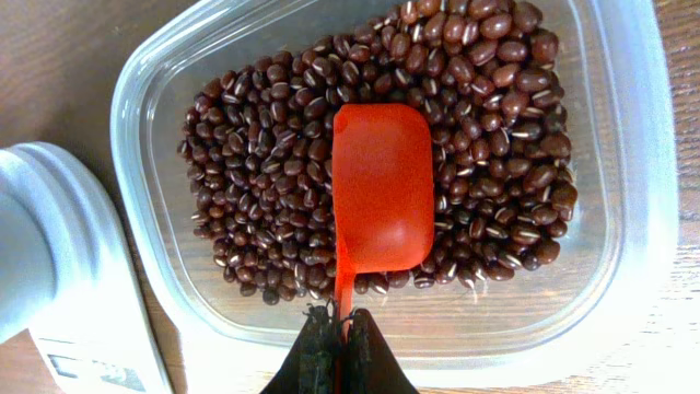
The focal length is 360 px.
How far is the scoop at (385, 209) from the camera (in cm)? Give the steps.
True span: about 2.9 cm
Edges: (335, 211), (432, 209)
Apparent span = sqrt((432 - 335)^2 + (211 - 209)^2) = 97 px
Distance from the camera = focal length * true span / apparent span = 360 * 2.9 / 97 = 10.8 cm
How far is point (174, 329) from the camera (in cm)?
26.3
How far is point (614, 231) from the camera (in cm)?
7.4
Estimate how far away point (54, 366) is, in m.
0.325
